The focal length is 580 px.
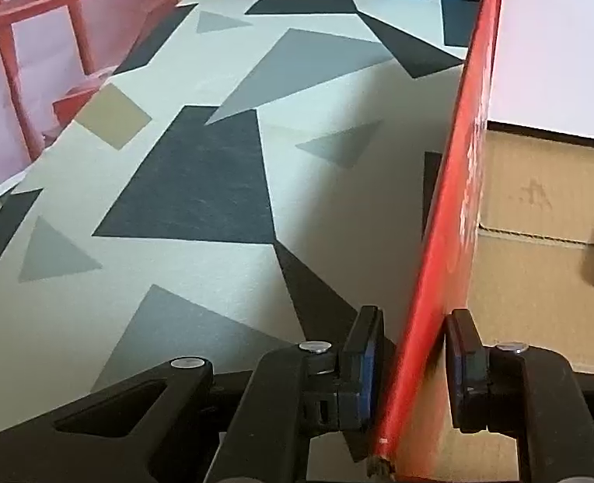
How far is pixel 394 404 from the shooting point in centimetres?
10.8

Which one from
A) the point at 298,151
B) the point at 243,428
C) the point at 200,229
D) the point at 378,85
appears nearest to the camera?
the point at 243,428

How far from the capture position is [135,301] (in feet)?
0.982

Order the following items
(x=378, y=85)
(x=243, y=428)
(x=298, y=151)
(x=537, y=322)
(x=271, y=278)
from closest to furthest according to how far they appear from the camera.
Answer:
(x=243, y=428), (x=537, y=322), (x=271, y=278), (x=298, y=151), (x=378, y=85)

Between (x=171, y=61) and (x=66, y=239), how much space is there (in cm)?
21.2

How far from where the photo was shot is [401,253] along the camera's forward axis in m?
0.304

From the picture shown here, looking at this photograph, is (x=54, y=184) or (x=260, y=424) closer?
(x=260, y=424)

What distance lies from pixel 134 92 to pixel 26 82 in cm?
51.0

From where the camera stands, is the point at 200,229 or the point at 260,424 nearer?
the point at 260,424

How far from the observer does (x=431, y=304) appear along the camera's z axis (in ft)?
0.431

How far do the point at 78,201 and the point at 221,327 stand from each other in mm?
147

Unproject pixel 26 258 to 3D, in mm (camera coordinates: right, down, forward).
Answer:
(-166, 13, 328)

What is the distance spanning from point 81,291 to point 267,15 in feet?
1.121

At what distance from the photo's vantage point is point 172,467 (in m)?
0.079

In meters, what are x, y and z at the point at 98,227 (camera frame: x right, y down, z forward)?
(-0.123, -0.006, 0.342)

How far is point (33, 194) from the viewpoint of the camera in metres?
0.372

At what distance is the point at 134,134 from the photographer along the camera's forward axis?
0.406 meters

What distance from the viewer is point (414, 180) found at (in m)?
0.345

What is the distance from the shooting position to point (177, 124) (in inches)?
16.15

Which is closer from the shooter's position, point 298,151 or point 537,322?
point 537,322

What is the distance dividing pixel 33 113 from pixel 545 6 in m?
0.818

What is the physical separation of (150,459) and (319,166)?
30.1 cm

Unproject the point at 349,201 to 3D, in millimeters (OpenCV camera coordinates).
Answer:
(30, -23, 337)
